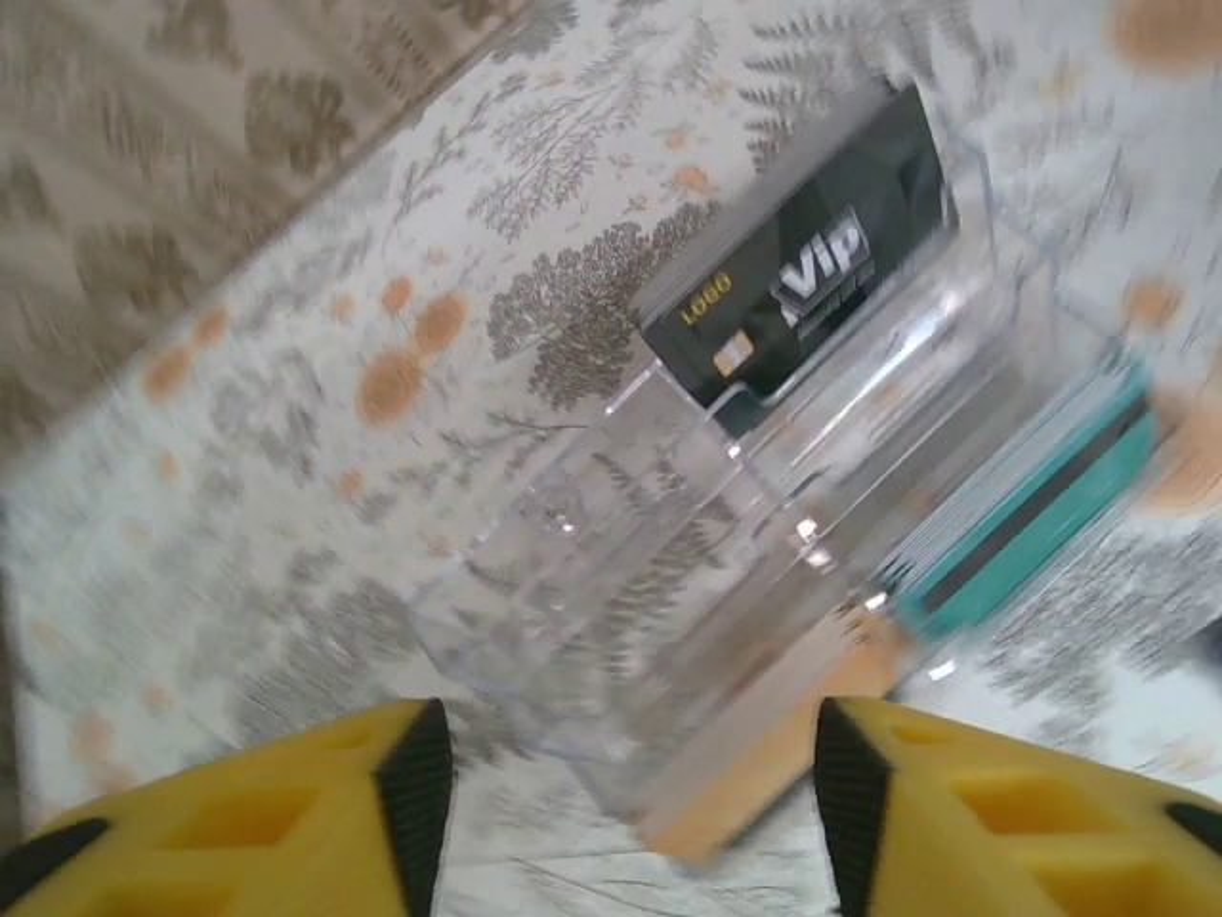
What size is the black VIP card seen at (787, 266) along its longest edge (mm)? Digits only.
89

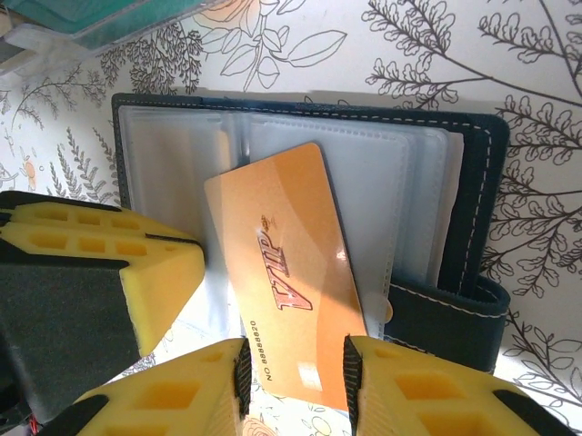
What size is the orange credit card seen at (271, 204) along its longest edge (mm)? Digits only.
87

